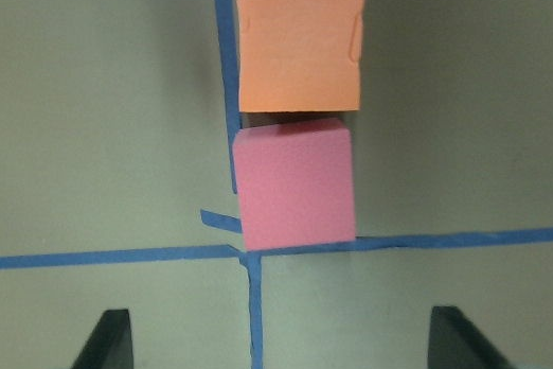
The gap from the gripper tips to the orange block is around 13.9 cm.
